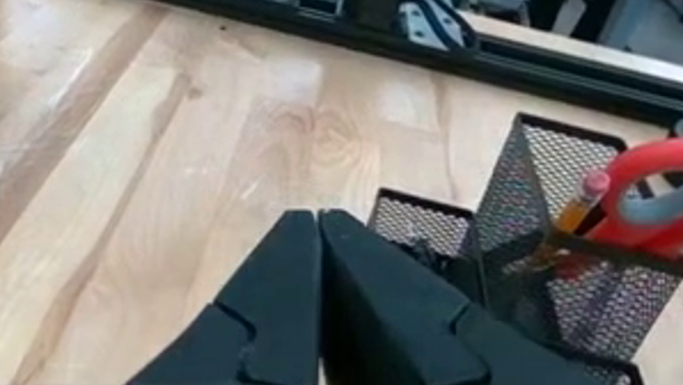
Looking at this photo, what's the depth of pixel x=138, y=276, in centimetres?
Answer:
34.6
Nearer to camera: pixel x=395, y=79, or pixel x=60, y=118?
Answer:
pixel x=60, y=118
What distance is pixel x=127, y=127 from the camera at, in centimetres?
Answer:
44.4
